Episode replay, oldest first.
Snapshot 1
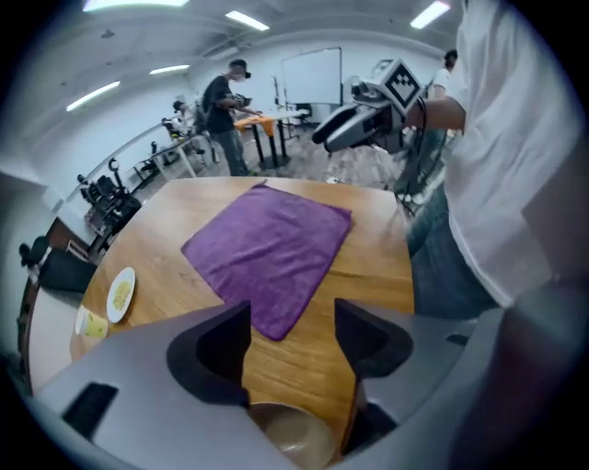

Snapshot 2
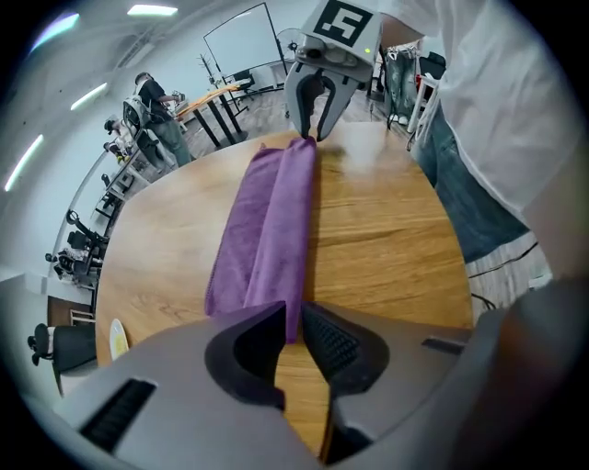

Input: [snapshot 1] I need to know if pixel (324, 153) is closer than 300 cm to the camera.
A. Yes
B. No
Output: A
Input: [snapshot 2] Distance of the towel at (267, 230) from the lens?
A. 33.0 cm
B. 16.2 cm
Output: B
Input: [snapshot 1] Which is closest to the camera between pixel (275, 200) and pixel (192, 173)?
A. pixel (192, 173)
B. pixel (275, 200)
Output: B
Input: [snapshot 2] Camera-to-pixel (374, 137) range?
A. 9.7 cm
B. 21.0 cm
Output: B
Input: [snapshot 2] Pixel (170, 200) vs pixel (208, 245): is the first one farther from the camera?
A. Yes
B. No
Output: A
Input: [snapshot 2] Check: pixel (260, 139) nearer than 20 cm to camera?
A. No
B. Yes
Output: A
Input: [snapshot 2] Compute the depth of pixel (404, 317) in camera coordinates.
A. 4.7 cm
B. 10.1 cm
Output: B
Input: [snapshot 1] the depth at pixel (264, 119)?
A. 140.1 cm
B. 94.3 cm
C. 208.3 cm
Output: A
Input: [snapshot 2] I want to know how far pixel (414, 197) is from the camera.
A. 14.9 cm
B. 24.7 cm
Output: A
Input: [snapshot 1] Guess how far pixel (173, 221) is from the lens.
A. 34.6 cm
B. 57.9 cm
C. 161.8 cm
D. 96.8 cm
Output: A
